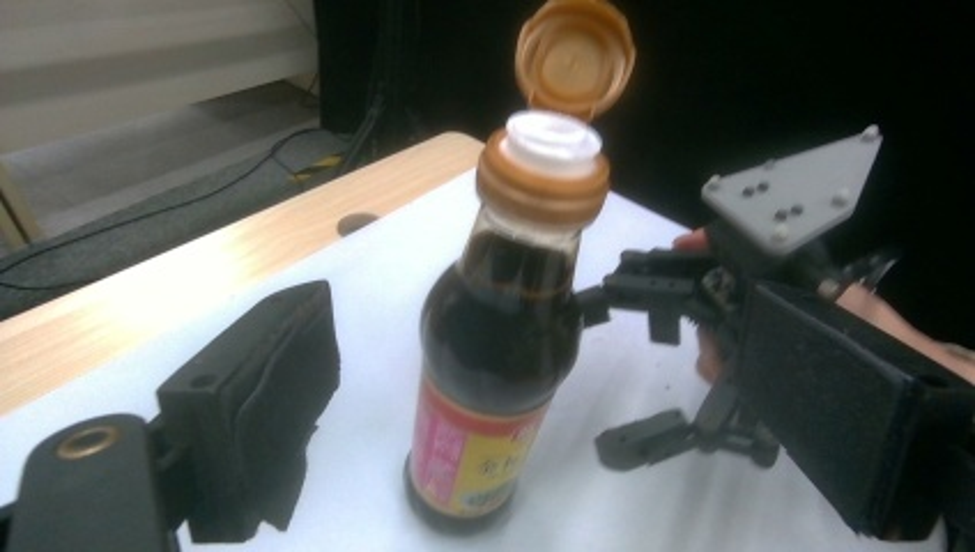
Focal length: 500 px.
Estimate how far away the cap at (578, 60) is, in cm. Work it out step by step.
Real span: about 3.9 cm
Edge pixels: (516, 60), (633, 60)
Span in pixels = 633 - 516 = 117 px
Distance = focal length * real span / span in pixels = 500 * 3.9 / 117 = 16.7 cm
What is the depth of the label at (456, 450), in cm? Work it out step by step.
Real span: about 5.1 cm
Edge pixels: (415, 441), (520, 465)
Span in pixels = sqrt((520 - 415)^2 + (465 - 441)^2) = 108 px
Distance = focal length * real span / span in pixels = 500 * 5.1 / 108 = 23.6 cm
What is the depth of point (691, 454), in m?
0.352
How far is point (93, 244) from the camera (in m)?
1.301
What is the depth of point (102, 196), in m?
1.438
